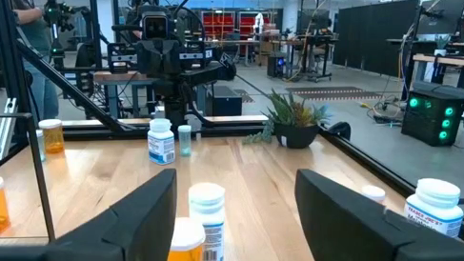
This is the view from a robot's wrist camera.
**The white-capped medicine bottle at pixel (x=162, y=152) or the white cap at pixel (x=187, y=239): which one is nearer the camera?**
the white cap

